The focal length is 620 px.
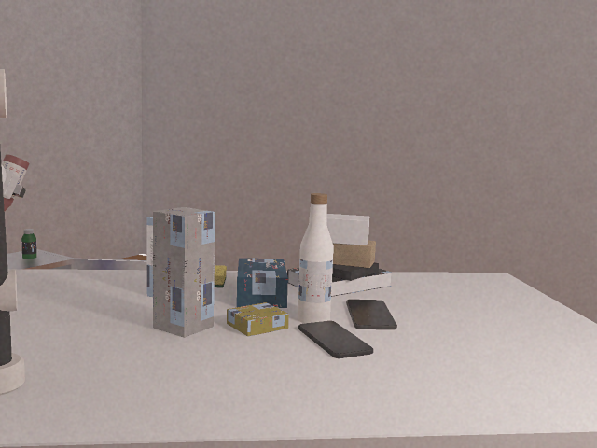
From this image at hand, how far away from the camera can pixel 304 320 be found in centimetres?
111.1

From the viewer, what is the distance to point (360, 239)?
4.326 ft

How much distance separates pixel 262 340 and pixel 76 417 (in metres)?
0.349

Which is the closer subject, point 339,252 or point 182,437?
point 182,437

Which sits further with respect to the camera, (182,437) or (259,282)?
(259,282)

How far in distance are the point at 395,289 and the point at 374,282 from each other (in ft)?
0.165

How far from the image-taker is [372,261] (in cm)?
135.1

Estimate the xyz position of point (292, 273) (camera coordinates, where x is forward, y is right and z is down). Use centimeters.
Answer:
(136.0, -1.3, 10.8)

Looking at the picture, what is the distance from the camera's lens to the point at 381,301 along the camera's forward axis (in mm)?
1238

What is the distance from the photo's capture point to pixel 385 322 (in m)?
1.107

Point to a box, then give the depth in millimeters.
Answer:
(262, 282), 1183 millimeters

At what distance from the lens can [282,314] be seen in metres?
1.071

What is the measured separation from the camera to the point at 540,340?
1070 millimetres

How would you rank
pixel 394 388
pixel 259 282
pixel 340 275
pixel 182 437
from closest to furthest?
pixel 182 437
pixel 394 388
pixel 259 282
pixel 340 275

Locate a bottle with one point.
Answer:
(315, 265)

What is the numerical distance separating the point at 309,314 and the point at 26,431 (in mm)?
523

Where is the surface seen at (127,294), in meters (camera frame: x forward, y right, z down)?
(1.245, -0.345, 0.142)

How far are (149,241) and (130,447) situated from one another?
0.575 m

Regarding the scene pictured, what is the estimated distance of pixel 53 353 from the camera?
93.3cm
